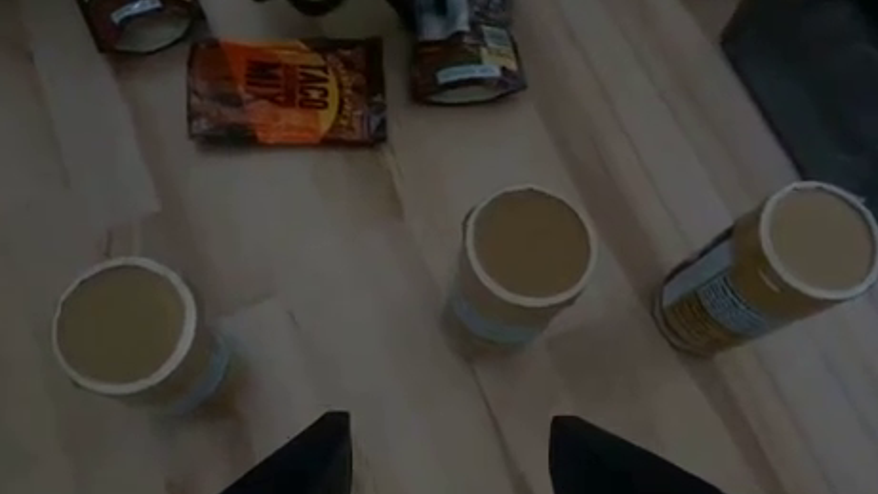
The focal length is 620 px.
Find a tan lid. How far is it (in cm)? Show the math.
Pixel: (821, 237)
Edges: (779, 190), (863, 289)
Span in pixels = sqrt((863 - 779)^2 + (289 - 190)^2) = 130 px
Physical span ≈ 5.6 cm
Depth = focal length * physical span / span in pixels = 620 * 5.6 / 130 = 26.7 cm
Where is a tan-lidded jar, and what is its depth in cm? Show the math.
Pixel: (139, 351)
Edges: (76, 382), (194, 305)
Span in pixels = sqrt((194 - 76)^2 + (382 - 305)^2) = 141 px
Physical span ≈ 5.4 cm
Depth = focal length * physical span / span in pixels = 620 * 5.4 / 141 = 23.7 cm
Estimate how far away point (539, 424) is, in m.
0.358
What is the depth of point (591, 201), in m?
0.398
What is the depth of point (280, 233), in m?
0.380
